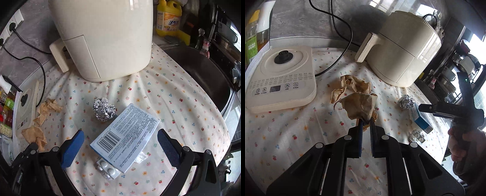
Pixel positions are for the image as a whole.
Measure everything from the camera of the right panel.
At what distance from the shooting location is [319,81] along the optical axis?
0.19 m

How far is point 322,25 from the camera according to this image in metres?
0.23

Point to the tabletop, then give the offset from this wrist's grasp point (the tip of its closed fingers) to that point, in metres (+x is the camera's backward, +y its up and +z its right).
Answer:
(290, 136), offset (0.033, -0.025, -0.115)

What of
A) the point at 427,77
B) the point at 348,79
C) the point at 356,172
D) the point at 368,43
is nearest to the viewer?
the point at 356,172

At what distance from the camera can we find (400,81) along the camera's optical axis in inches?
11.81

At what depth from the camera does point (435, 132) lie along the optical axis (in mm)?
263

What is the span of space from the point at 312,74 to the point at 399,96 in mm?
266

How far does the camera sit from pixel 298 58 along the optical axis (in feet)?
0.57

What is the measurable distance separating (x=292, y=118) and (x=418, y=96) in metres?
0.44

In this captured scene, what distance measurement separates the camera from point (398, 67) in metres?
0.26

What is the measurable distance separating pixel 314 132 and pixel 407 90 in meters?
0.35

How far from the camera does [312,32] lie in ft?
0.77

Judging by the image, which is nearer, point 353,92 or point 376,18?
point 353,92

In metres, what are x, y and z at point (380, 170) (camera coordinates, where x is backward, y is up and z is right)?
(-0.122, -0.128, 0.026)

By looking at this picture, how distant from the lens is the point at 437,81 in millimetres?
590

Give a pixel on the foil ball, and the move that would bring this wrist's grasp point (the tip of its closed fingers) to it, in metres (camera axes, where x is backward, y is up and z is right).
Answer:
(405,102), offset (-0.111, 0.018, 0.113)

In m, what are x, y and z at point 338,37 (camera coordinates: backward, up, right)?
(-0.302, 0.235, -0.107)

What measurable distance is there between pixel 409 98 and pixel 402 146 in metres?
0.21

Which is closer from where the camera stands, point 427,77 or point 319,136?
point 319,136
